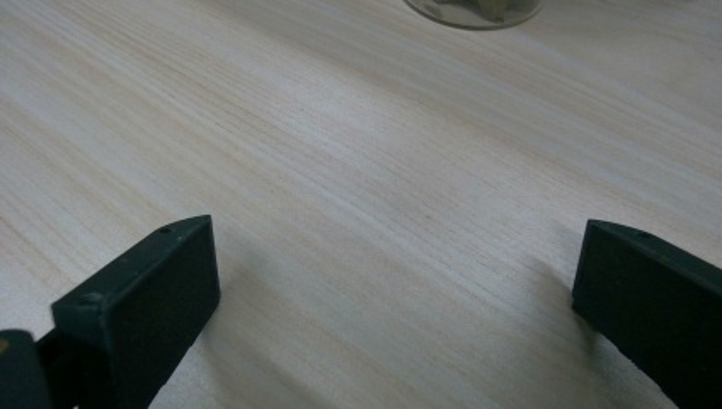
Judging by eye, the point at (431, 375) is 8.9 cm from the camera.
The point at (264, 34) and the point at (555, 363) differ in depth, and the closer of them is the point at (555, 363).
For the point at (399, 280) versus the point at (251, 125), closer to the camera is the point at (399, 280).
The real-world distance between the point at (685, 227) and the point at (399, 280) is approximately 8.5 cm.
